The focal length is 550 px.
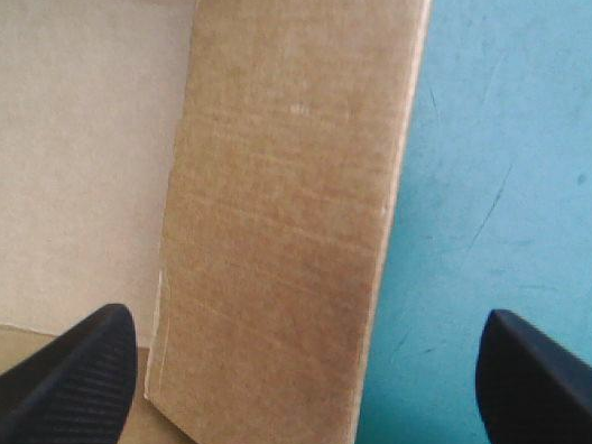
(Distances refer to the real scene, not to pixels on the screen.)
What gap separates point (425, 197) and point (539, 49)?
0.271ft

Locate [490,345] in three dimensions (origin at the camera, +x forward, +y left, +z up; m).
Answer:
(0.116, -0.040, -0.026)

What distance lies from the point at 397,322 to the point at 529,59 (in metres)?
0.135

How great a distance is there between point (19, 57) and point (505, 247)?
24.5 centimetres

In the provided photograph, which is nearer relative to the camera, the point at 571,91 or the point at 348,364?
the point at 348,364

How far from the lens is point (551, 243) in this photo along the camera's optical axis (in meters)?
0.256

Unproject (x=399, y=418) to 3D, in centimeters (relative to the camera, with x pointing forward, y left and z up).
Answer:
(27.2, -5.0, -9.5)

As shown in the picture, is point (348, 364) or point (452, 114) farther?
point (452, 114)

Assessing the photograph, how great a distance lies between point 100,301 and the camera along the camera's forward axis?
27.4 centimetres

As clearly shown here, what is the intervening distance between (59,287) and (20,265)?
2.2cm

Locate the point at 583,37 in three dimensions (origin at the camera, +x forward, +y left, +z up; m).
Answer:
(0.244, -0.128, 0.082)

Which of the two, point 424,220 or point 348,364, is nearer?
point 348,364

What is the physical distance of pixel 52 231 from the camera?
0.272 metres

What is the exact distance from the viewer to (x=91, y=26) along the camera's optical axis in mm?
259

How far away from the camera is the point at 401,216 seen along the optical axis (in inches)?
10.22

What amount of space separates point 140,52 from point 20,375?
20.1cm

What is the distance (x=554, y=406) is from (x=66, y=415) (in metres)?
0.079

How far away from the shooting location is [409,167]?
0.842 ft

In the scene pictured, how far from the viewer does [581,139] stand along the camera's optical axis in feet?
0.818

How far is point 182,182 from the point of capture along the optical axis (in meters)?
0.203

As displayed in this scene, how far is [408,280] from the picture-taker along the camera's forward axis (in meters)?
0.263
